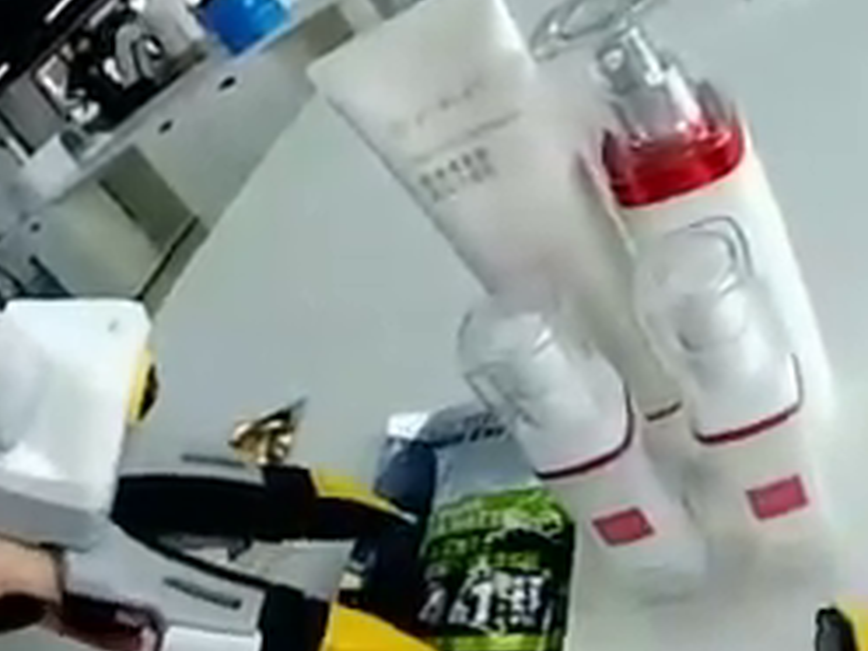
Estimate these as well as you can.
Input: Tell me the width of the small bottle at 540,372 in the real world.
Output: About 0.029 m, judging by the image.
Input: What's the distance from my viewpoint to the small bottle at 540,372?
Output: It's about 0.167 m away.
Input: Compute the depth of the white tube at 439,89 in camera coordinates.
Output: About 0.191 m.
